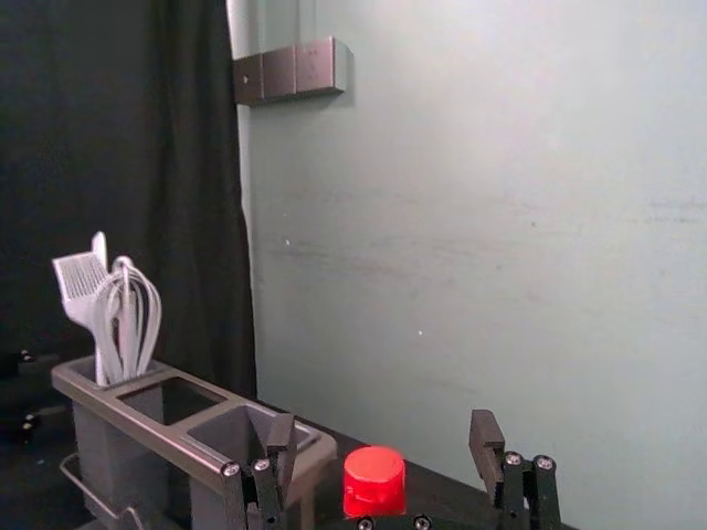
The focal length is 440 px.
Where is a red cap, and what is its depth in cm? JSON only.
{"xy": [373, 469], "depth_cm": 19.9}
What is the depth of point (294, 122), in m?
0.869
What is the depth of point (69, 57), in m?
0.741
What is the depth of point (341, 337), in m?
0.884
